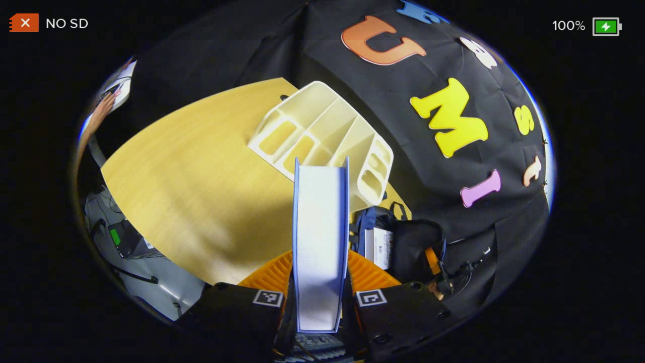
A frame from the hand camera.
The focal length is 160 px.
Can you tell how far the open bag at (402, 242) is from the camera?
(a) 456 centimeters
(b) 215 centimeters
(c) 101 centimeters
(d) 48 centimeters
d
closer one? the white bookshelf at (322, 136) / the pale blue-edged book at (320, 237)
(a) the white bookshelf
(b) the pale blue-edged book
b
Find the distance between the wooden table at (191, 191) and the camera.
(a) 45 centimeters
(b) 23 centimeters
b
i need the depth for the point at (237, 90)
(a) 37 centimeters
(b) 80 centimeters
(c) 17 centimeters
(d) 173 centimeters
a
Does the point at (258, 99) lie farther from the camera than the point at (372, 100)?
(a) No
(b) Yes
a
